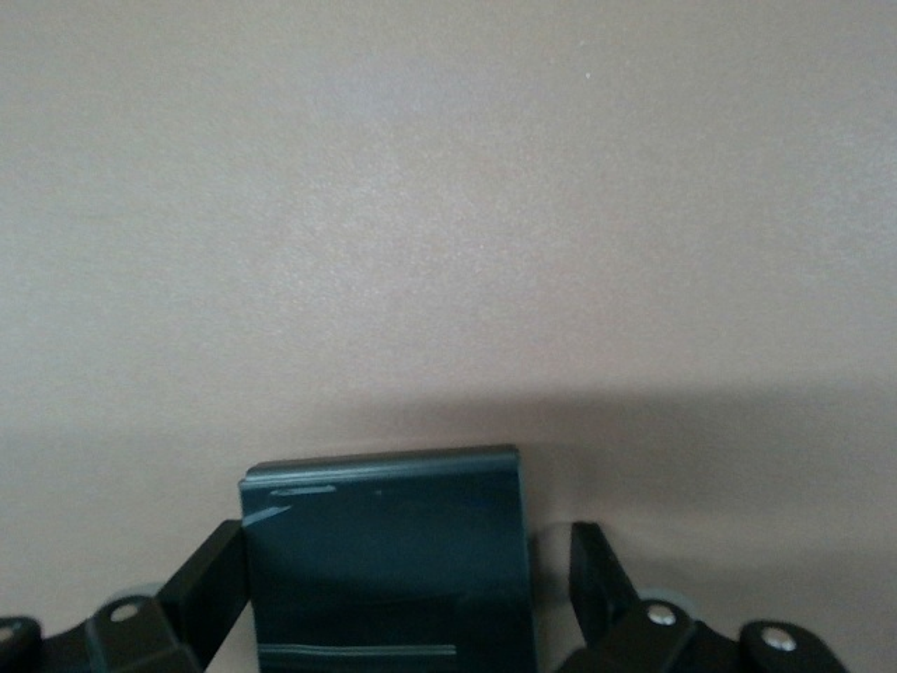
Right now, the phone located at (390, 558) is 3.2 centimeters from the gripper tips.
